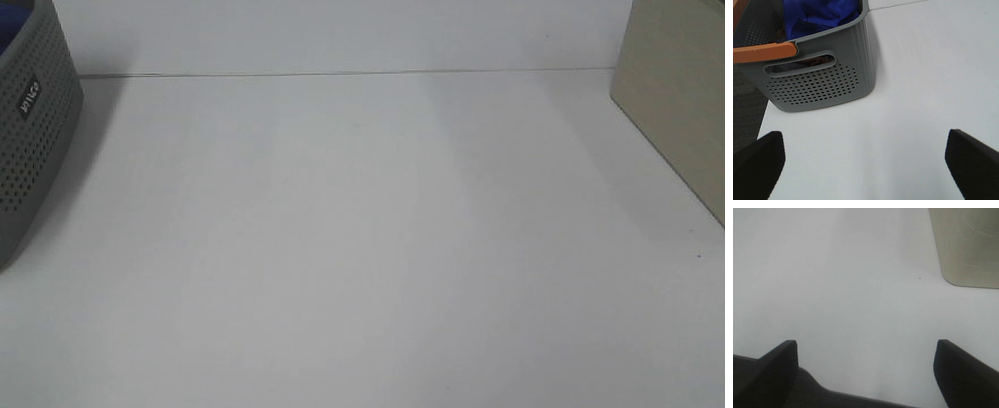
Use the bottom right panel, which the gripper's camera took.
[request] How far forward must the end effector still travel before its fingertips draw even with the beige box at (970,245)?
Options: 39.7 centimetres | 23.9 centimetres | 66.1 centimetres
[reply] 23.9 centimetres
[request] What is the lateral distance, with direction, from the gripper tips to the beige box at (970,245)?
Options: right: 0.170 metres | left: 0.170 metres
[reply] right: 0.170 metres
